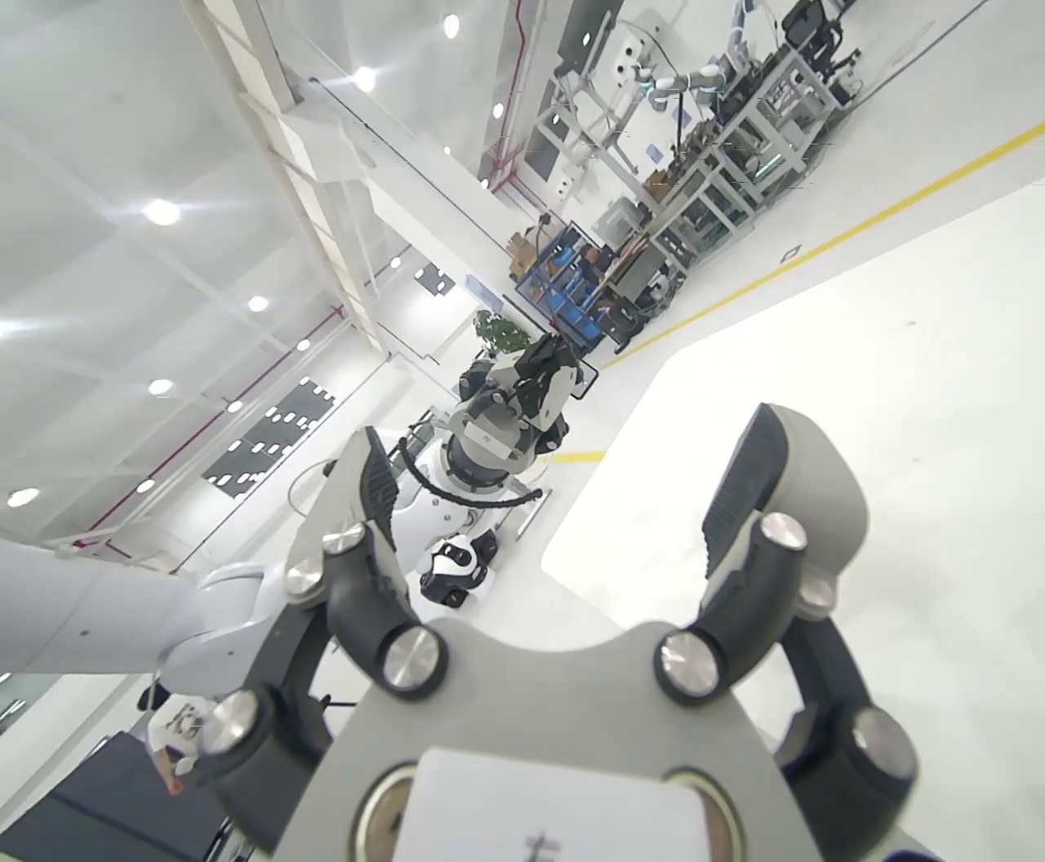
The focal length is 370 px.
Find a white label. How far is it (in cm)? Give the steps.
Pixel: (473, 806)
Edge pixels: (407, 805), (702, 805)
Span in the image = 702 - 407 = 295 px
Real span ≈ 3.7 cm
Depth = focal length × real span / span in the image = 370 × 3.7 / 295 = 4.6 cm
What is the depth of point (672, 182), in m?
3.597
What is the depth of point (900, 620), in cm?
23.6
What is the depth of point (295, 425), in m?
6.731
